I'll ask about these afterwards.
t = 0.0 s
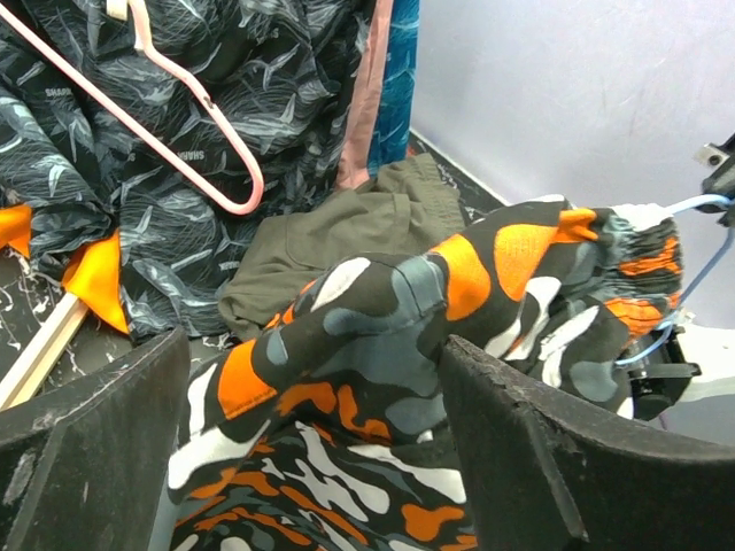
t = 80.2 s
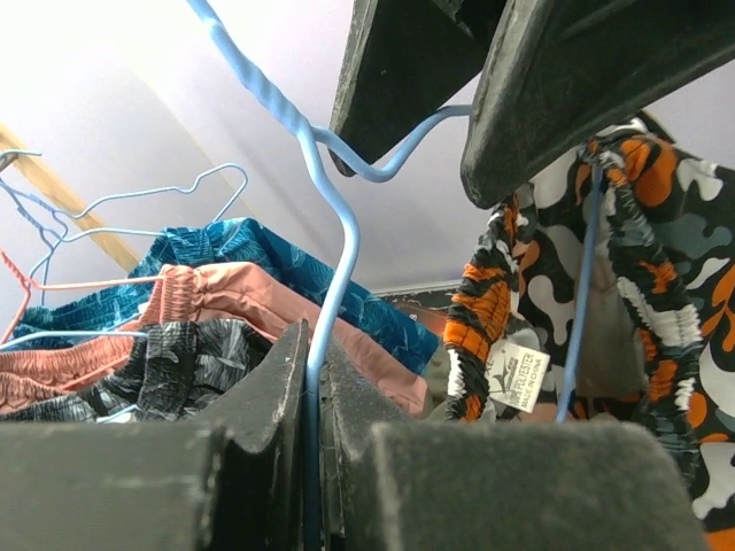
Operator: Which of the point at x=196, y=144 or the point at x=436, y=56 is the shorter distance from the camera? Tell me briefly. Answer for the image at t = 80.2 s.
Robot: The point at x=436, y=56, I think.
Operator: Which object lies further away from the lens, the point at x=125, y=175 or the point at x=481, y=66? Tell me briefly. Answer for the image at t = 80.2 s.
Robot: It's the point at x=125, y=175.
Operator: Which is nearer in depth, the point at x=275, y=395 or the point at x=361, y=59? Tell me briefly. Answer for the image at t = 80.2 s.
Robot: the point at x=275, y=395
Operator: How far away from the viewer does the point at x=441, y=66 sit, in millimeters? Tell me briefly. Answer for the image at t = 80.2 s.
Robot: Looks like 155mm.
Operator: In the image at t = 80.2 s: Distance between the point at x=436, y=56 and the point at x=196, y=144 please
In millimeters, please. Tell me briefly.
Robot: ~804mm
